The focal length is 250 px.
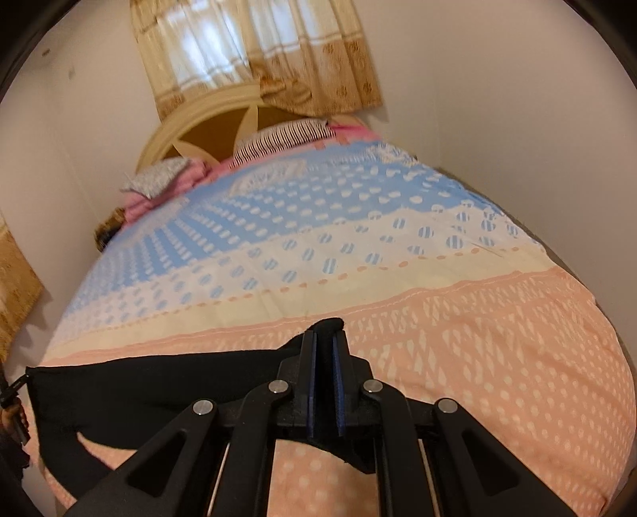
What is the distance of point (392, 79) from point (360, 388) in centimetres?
183.7

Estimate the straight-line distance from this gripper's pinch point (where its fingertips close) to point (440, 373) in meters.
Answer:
0.15

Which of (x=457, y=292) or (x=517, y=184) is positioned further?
(x=517, y=184)

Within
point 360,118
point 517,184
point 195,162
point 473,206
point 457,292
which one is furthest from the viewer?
point 360,118

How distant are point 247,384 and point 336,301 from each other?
0.21 m

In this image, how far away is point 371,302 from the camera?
0.31 metres

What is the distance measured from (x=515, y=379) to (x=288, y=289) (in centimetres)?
32.6

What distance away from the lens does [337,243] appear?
1.404 feet

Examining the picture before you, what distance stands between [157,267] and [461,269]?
27.35 inches

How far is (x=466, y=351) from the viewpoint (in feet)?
0.70

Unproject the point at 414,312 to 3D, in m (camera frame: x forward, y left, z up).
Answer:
(0.277, -0.110, -0.046)

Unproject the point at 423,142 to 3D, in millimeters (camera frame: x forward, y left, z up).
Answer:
(1534, -758, 993)

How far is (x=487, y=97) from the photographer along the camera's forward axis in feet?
2.73

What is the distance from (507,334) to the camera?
209 millimetres

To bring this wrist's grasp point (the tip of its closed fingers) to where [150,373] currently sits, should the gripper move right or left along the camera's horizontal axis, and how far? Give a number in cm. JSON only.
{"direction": "left", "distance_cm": 13.2}

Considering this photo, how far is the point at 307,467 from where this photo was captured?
16.5 centimetres

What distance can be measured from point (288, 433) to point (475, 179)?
1.80m

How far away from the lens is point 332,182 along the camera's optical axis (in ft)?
2.14

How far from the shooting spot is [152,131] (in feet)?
4.00

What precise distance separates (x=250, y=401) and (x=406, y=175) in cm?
65.5

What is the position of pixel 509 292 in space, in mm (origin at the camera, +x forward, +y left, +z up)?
(253, -246, -23)

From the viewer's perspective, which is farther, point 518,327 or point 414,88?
point 414,88

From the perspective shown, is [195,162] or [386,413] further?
[195,162]

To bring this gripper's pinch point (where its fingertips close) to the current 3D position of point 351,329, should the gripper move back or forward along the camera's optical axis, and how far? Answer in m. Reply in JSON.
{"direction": "forward", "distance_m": 0.156}

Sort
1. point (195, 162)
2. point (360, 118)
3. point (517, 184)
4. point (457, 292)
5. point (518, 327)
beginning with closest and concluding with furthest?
point (518, 327)
point (457, 292)
point (517, 184)
point (195, 162)
point (360, 118)

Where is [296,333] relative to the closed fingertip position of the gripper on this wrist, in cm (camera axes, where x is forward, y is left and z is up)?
(17.3, 3.4, -3.7)

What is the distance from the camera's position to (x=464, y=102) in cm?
103.9
